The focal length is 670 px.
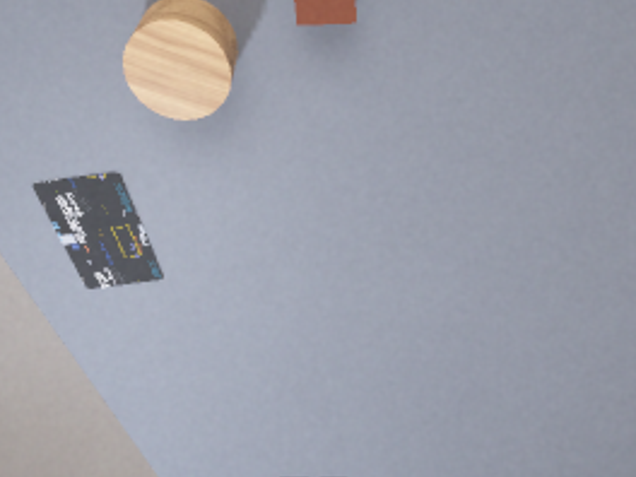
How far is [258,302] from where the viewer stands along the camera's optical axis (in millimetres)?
487

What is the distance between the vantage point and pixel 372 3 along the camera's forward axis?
0.359 meters

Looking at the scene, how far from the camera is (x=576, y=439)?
0.586m

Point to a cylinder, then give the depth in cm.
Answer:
(181,59), 34.2 cm

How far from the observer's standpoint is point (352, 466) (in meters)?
0.607

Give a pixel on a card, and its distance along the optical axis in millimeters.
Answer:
(99, 230), 449 millimeters

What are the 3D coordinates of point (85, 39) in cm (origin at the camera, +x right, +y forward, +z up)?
(-12.0, 37.6, 10.3)

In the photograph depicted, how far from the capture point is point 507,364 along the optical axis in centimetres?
52.6

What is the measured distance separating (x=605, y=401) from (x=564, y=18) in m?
0.345

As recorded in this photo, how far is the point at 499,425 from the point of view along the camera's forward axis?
0.573 metres

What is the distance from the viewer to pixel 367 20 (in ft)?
1.196

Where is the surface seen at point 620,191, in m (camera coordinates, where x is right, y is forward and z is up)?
(0.200, 0.426, 0.030)

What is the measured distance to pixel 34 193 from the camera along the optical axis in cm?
43.4
